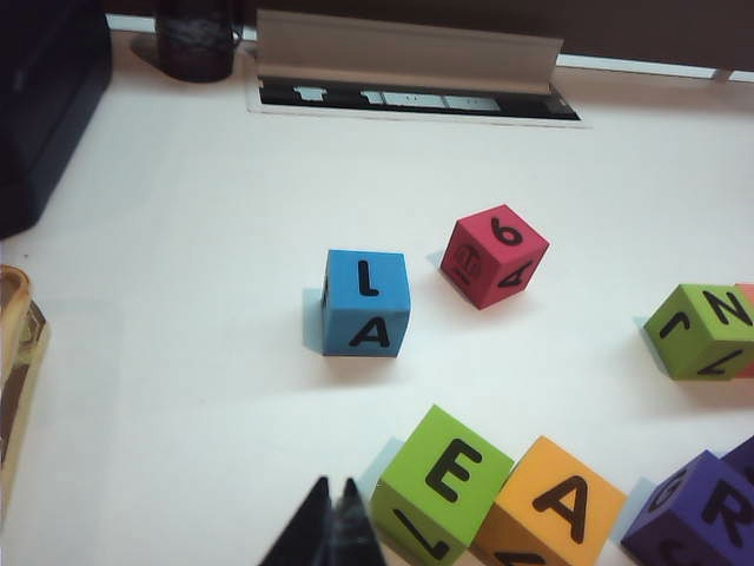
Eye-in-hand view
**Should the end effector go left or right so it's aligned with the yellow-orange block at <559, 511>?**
right

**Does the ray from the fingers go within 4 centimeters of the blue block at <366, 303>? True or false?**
false

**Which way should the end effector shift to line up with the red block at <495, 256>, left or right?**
right

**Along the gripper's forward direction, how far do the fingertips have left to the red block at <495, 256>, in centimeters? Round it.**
approx. 27 centimeters

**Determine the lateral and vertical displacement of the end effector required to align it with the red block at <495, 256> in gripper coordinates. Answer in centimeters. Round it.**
8 centimeters right and 8 centimeters down

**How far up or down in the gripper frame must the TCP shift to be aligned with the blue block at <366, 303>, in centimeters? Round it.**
9 centimeters down

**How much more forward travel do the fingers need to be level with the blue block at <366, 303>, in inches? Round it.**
approx. 8 inches

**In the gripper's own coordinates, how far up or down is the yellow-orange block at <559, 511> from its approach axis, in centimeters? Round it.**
14 centimeters down

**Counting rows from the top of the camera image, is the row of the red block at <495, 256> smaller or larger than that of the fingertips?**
smaller

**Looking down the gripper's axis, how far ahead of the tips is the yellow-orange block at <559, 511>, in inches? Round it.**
approx. 4 inches

